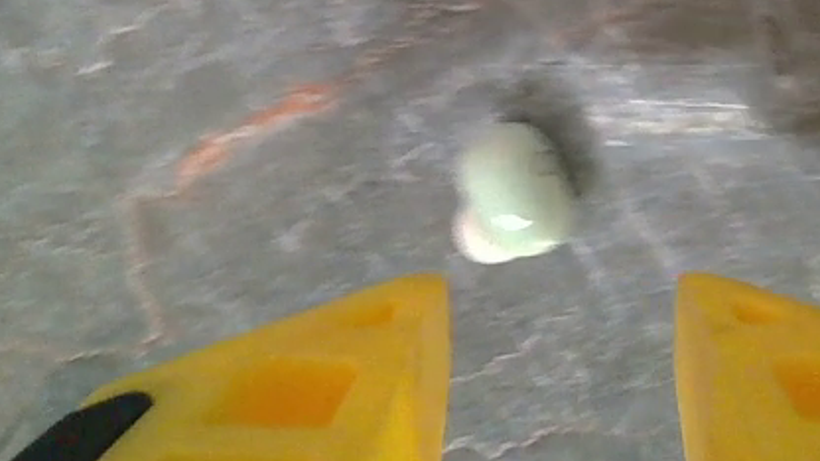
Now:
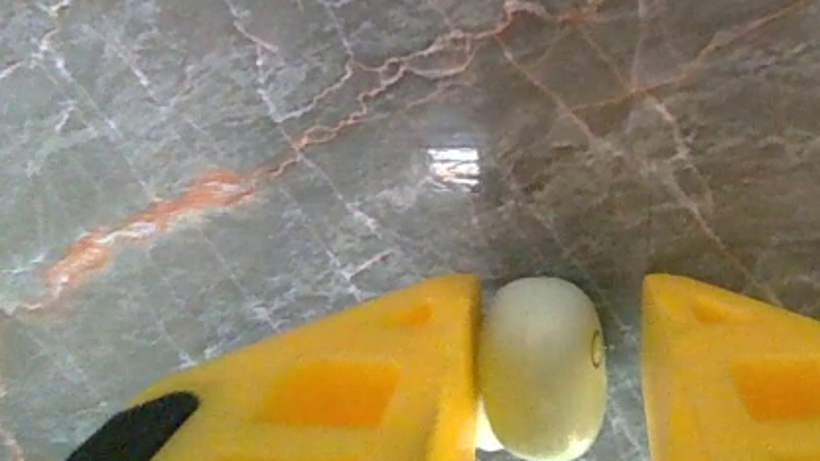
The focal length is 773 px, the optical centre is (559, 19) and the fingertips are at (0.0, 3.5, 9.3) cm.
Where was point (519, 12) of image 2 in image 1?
out of view
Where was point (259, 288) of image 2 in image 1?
[335, 176]
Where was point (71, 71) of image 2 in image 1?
[200, 10]
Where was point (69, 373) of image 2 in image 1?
[193, 247]
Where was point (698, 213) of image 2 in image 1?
[648, 110]
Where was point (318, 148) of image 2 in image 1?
[376, 66]
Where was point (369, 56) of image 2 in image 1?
out of view
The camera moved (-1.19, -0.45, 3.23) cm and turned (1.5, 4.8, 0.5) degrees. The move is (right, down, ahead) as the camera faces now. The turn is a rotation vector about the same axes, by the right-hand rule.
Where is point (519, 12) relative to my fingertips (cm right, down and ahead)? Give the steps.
Same point in image 1: out of view, so can't triangulate
Depth by eye ≈ 8.3 cm
Right of the camera = (x - centre x) * depth / focal length = (519 - 559) * 8.3 / 773 = -0.4 cm
Down from the camera = (y - centre y) * depth / focal length = (12 - 19) * 8.3 / 773 = -0.1 cm
From the fingertips = (right, down, depth) - fingertips = (-0.4, -0.1, 8.3) - (0.0, 3.5, 9.3) = (-0.4, -3.6, -1.0) cm
Between the fingers? no
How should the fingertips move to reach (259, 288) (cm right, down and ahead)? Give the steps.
Same point in image 1: (335, 176)
Lens distortion: small
With the camera's turn undone = (335, 176) rotated by (-1.5, -4.8, -0.5) degrees = (263, 204)
Parallax in y = 204 - 288 = -84 px
Pixels from centre = 204 - 19 = 185 px
Depth = (focal length * move down - pixels from centre * move ahead) / parallax = (773 * (-0.45) - 185 * 3.23) / (-84) = (-347.85 - 597.55) / (-84) = -945.4 / (-84) = 11.3 cm
Right of the camera = (x - centre x) * depth / focal length = (259 - 559) * 11.3 / 773 = -4.4 cm
Down from the camera = (y - centre y) * depth / focal length = (288 - 19) * 11.3 / 773 = 3.9 cm
From the fingertips = (right, down, depth) - fingertips = (-4.4, 3.9, 11.3) - (0.0, 3.5, 9.3) = (-4.4, 0.4, 2.0) cm
Between the fingers? no
